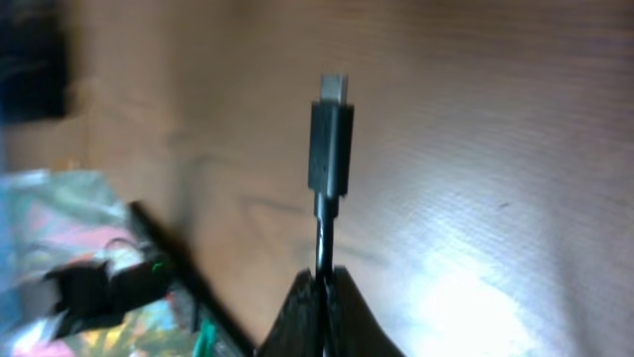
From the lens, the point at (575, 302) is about 15.2 centimetres away.
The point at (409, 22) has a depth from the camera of 18.8 centimetres.
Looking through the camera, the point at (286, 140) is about 28.3 centimetres away.
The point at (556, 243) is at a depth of 15.4 centimetres.
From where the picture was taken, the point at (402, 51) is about 19.4 centimetres away.
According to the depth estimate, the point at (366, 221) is 23.4 centimetres from the camera.
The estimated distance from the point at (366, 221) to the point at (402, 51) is 11.7 centimetres.
